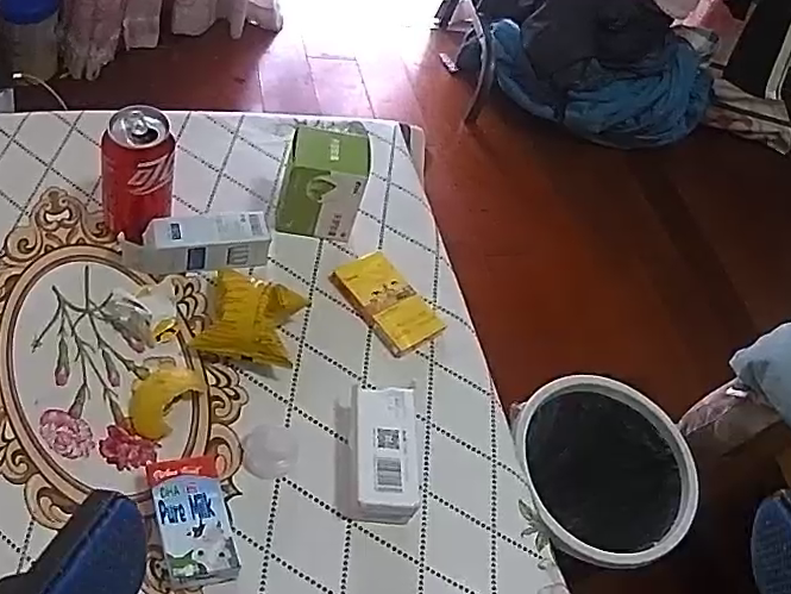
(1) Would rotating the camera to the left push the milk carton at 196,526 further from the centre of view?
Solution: no
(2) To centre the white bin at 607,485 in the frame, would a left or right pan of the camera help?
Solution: right
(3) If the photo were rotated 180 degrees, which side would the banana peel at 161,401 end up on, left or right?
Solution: right
